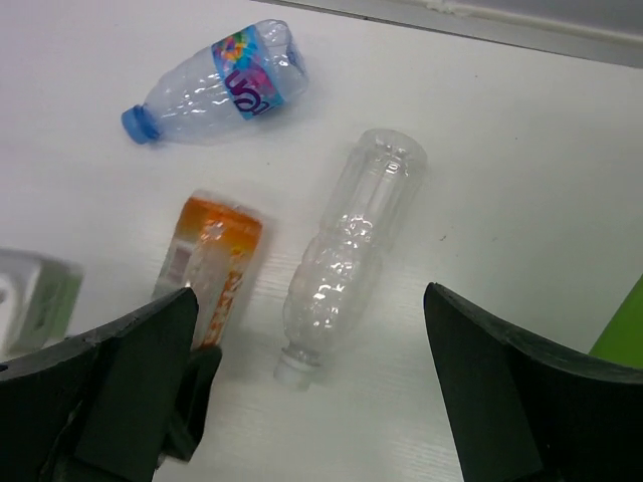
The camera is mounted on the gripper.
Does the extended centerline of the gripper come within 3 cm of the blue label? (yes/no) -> no
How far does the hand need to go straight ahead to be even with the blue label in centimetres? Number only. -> 23
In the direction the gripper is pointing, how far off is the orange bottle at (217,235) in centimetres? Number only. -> 12
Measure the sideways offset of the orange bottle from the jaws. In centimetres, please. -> left: 7
